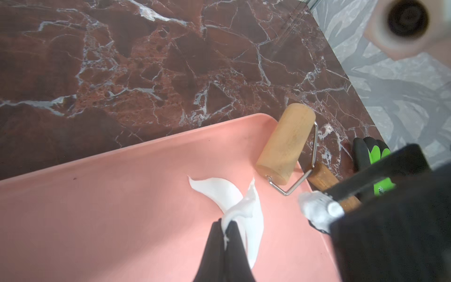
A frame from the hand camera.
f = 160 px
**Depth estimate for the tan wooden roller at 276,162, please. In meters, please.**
0.171 m

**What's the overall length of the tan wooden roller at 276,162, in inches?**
3.8 in

